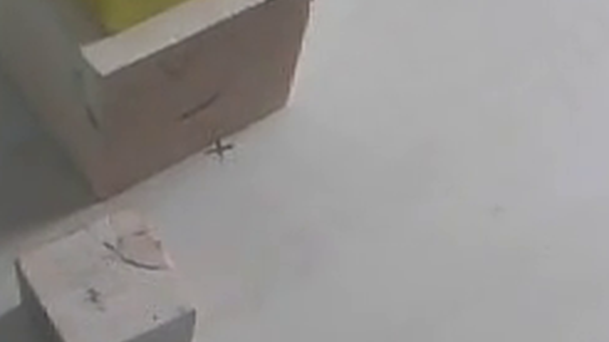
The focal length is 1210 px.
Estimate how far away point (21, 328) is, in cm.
39.7
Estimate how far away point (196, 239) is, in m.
0.424
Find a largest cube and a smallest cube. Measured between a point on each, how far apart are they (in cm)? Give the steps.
Largest cube: at (134, 100), depth ~ 37.4 cm
Smallest cube: at (100, 286), depth ~ 37.0 cm
Offset in the image plane ~ 5.8 cm
Depth offset = 37.4 - 37.0 = 0.4 cm
Straight-line distance = sqrt(offset in the image plane**2 + depth offset**2) = sqrt(5.8**2 + 0.4**2) = 5.8 cm
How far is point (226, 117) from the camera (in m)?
0.427
